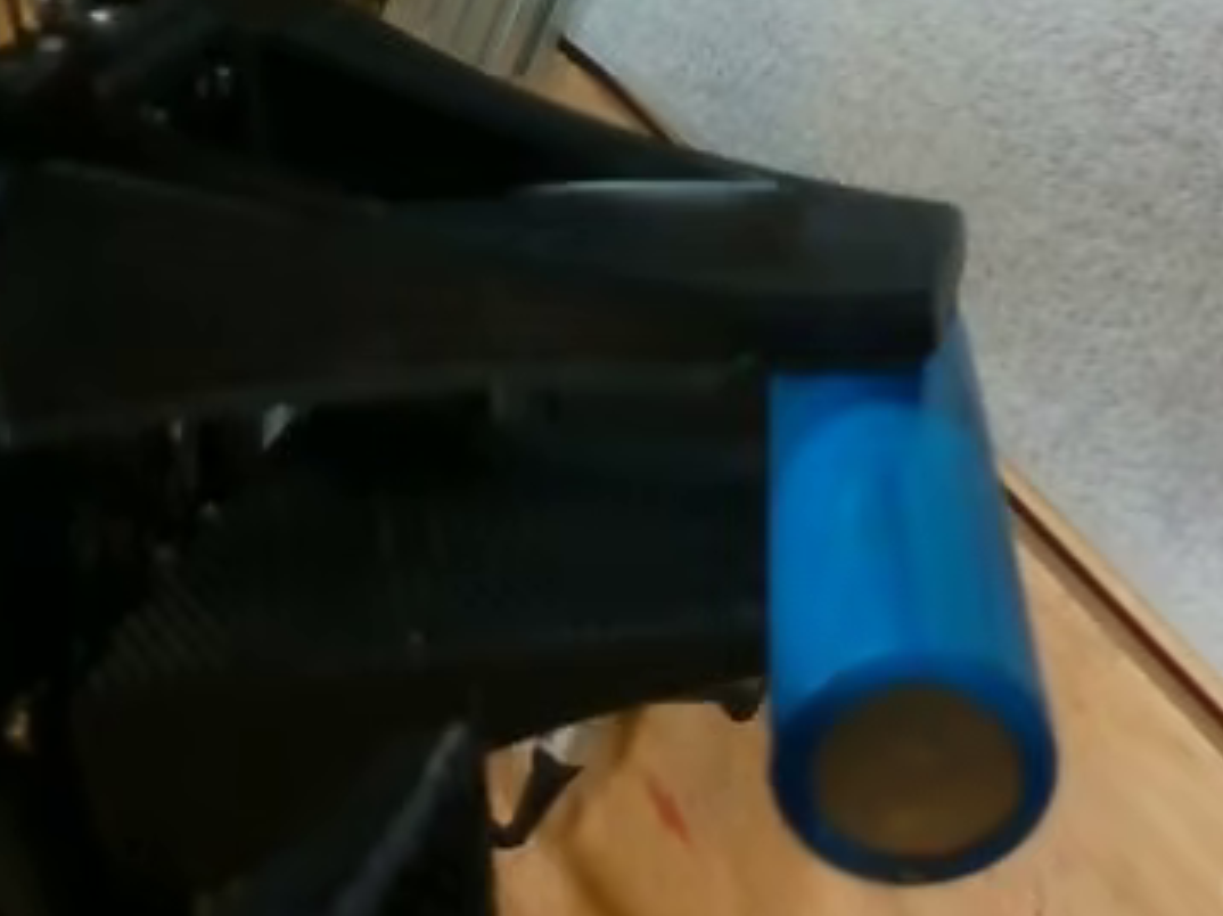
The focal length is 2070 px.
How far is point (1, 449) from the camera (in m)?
0.17
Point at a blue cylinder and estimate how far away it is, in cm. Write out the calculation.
Position in the image: (910, 726)
Opposite edges: (771, 638), (1019, 589)
Size in pixels = √((1019 - 771)² + (638 - 589)²) = 253 px
True size ≈ 1.7 cm
Depth = focal length × true size / size in pixels = 2070 × 1.7 / 253 = 13.9 cm
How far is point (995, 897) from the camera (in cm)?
47.5
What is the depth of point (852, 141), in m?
0.54
